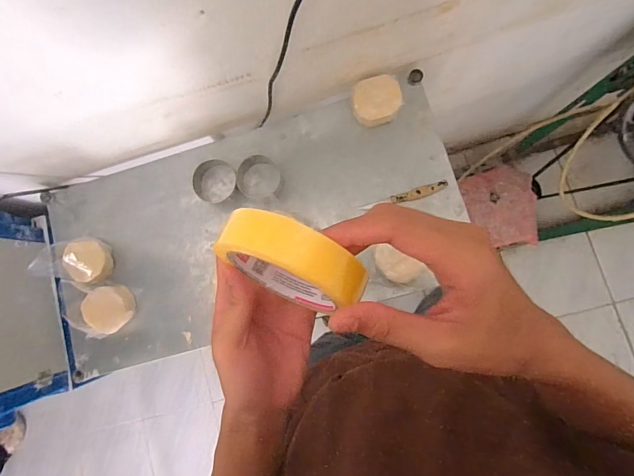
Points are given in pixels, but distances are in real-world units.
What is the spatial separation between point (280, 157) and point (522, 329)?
568 mm

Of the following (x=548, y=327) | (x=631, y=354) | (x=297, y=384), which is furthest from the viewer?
(x=631, y=354)

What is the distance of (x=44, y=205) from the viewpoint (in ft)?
2.41

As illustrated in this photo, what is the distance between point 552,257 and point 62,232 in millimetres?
1542

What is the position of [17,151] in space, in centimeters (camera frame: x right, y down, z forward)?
(-54.5, -15.8, 62.6)

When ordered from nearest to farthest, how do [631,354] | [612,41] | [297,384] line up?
[297,384] < [612,41] < [631,354]

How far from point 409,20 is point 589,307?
51.39 inches

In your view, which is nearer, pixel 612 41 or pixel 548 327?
pixel 548 327

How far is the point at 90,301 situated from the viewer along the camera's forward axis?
647 millimetres

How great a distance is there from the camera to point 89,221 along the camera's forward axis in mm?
715

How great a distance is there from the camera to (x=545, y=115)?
123.9cm

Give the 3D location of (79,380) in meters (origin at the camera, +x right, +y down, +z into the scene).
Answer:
(-0.452, 0.269, 0.666)

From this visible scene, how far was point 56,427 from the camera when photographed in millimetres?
1449

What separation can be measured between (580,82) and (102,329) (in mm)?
1352

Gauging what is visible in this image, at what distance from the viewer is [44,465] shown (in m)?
1.43

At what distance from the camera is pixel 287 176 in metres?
0.72

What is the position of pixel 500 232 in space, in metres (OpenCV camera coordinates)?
(0.562, -0.017, 1.204)

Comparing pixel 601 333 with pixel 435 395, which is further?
pixel 601 333

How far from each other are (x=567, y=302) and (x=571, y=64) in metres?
0.86

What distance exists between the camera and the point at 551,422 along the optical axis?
0.30 metres

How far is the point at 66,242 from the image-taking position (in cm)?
68.5

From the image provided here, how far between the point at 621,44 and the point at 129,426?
1.99m

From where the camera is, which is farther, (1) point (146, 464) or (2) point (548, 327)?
(1) point (146, 464)
